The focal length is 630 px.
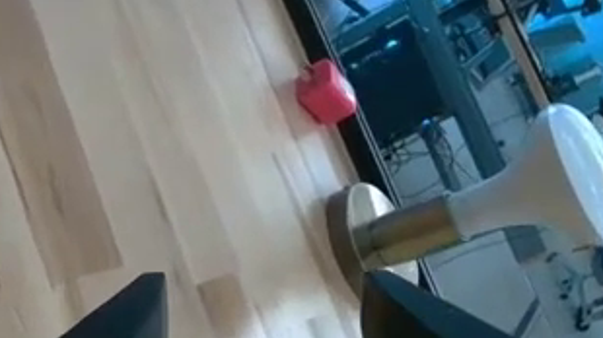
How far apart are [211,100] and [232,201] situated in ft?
0.23

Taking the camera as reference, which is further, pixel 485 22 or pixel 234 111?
pixel 485 22

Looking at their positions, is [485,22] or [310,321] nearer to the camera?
[310,321]

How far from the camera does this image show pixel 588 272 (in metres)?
3.93

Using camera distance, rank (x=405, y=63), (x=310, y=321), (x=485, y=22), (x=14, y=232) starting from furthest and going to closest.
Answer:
(x=485, y=22)
(x=405, y=63)
(x=310, y=321)
(x=14, y=232)

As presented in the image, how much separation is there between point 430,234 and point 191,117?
0.19 m

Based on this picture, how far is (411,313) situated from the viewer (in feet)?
0.29

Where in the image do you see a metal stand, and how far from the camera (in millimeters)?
[407,236], 466 millimeters

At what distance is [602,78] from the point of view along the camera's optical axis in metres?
3.80

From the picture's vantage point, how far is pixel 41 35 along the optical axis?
288mm

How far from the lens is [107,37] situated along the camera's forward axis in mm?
332

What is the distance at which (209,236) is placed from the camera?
13.31 inches

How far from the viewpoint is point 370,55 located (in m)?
2.93

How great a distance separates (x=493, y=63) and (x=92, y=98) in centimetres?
347.5

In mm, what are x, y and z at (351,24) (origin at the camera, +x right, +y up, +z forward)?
(234, 711, 3189)

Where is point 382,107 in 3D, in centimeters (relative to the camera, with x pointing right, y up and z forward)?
(35.1, 27.2, 291.0)

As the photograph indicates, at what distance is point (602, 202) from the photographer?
1.318 ft

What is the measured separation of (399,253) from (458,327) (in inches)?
15.49
